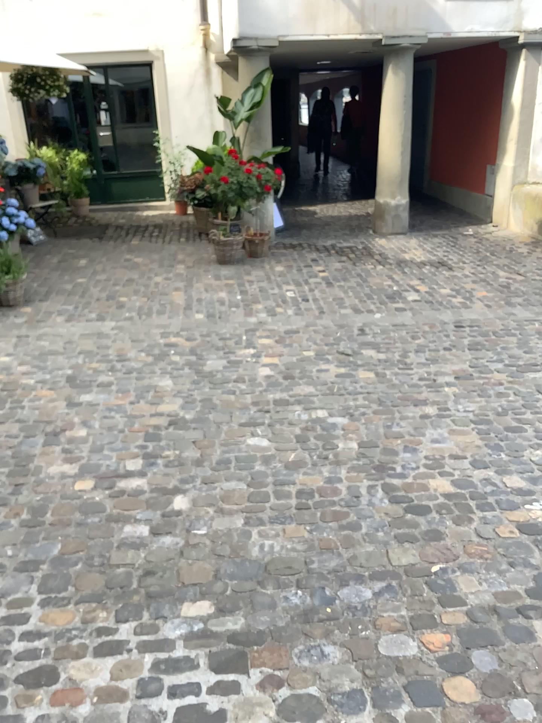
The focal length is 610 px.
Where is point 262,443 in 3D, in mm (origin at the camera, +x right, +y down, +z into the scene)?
(-36, 441, 2979)

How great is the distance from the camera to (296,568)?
7.07 ft

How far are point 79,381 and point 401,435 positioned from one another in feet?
6.23

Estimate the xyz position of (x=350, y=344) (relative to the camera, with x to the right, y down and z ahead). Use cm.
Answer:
(56, -6, 423)

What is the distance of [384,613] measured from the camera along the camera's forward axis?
6.40ft

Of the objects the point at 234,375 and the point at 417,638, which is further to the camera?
the point at 234,375

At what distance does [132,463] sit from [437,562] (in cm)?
139

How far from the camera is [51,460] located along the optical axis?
2.79 m

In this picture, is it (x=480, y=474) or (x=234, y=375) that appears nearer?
(x=480, y=474)

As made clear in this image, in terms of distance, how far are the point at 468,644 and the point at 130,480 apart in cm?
149

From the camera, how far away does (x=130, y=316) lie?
4.79 m

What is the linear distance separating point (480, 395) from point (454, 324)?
126cm

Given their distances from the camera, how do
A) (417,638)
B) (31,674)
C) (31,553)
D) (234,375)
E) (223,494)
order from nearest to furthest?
1. (31,674)
2. (417,638)
3. (31,553)
4. (223,494)
5. (234,375)

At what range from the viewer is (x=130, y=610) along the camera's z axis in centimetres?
196

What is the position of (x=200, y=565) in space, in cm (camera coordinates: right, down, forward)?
(-25, 75, 216)

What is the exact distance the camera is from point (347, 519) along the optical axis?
95.0 inches

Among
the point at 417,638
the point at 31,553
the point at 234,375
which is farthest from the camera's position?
the point at 234,375

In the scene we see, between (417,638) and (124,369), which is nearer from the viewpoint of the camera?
(417,638)

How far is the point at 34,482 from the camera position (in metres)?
2.62

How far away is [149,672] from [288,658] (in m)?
0.40

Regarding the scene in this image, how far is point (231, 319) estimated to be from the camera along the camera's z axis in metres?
4.72

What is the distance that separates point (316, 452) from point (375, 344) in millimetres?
1532

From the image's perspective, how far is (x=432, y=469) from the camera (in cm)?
275
